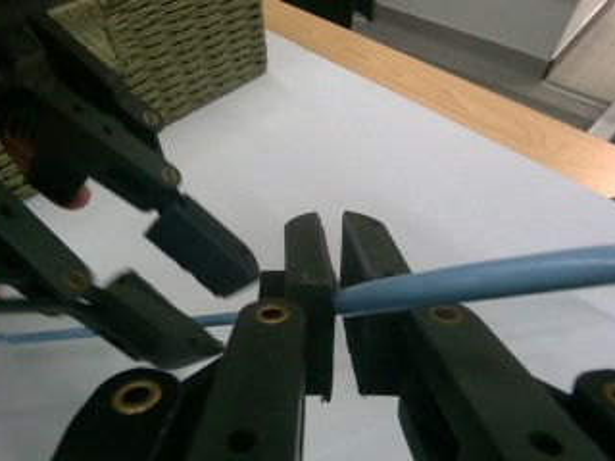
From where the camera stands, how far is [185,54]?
35.7cm

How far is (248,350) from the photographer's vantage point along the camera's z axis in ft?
0.208

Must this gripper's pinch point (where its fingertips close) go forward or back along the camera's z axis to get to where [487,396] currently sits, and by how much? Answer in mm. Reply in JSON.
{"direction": "back", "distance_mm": 58}

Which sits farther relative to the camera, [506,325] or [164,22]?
[164,22]

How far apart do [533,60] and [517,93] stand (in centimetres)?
13.1

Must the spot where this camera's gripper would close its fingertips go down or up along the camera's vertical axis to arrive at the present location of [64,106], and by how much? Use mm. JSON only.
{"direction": "up", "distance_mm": 47}

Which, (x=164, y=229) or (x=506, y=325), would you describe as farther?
(x=506, y=325)

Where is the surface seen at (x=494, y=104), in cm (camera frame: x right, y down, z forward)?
(19.1, -12.9, 43.3)

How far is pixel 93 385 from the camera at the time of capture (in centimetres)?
23.7

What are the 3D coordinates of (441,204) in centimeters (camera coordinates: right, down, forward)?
(10.2, -2.0, 32.3)

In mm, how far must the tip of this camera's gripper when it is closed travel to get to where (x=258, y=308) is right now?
41

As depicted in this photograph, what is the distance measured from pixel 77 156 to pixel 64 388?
0.169 m

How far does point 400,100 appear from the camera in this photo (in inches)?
16.00

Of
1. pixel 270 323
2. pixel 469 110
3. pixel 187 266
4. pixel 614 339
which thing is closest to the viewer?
pixel 270 323

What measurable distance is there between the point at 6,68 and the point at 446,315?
4.92 inches

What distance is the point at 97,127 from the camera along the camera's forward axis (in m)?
0.131

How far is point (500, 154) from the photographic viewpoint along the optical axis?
358mm

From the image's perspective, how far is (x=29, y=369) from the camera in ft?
0.794

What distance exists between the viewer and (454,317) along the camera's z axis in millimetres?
73

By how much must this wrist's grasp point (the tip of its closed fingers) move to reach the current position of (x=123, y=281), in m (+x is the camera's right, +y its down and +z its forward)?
(-0.058, 0.006, 0.006)

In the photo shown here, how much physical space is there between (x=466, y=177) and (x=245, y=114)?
0.674 ft

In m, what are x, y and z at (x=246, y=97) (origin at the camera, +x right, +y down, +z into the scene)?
(-0.060, -0.131, 0.408)

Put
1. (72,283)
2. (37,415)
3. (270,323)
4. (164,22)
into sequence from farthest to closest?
(164,22) > (37,415) > (72,283) > (270,323)

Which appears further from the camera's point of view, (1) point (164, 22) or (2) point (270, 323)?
(1) point (164, 22)

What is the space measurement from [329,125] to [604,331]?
0.841ft

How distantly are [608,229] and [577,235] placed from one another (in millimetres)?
24

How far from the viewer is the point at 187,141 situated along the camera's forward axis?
368 millimetres
